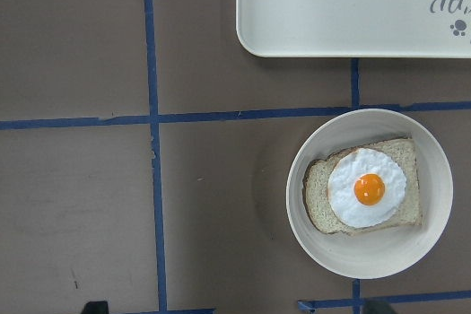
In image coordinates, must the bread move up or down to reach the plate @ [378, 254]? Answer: Down.
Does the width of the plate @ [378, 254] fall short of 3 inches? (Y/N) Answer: N.
